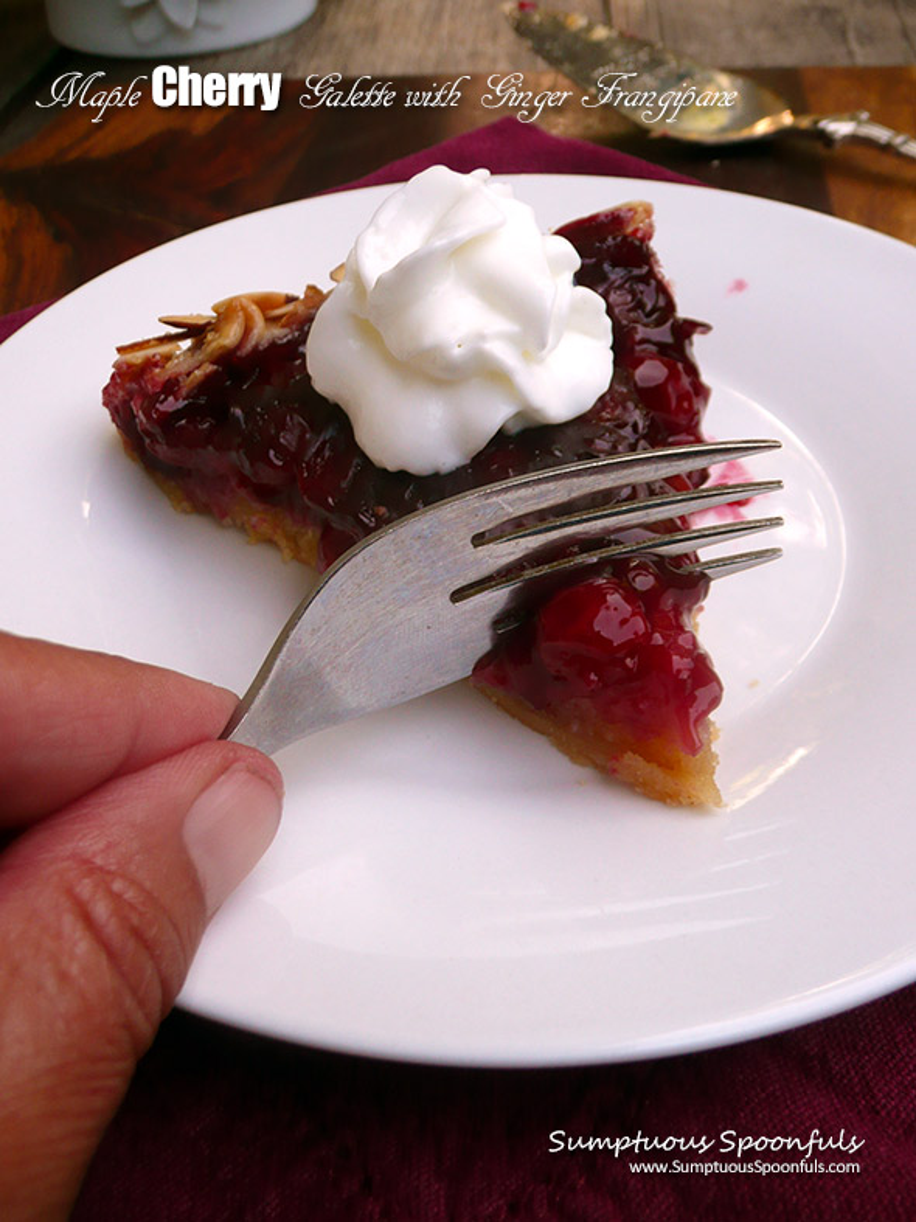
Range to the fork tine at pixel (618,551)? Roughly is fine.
Roughly 21cm from the viewpoint.

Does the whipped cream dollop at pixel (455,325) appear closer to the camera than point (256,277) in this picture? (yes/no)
Yes

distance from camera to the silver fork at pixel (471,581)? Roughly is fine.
Roughly 21cm from the viewpoint.

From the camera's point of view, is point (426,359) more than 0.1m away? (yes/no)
Yes

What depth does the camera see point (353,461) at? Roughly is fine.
It's roughly 23cm from the lens.

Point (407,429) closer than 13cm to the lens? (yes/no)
No

